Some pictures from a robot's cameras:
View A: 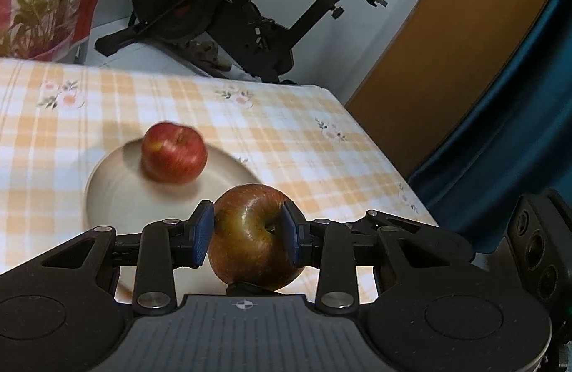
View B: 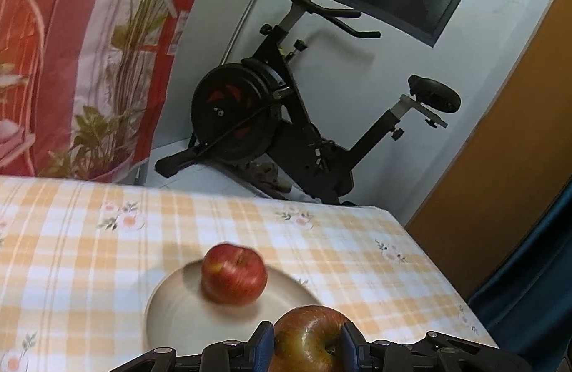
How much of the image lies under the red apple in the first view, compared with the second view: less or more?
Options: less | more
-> more
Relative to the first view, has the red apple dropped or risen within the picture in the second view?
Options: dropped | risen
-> dropped
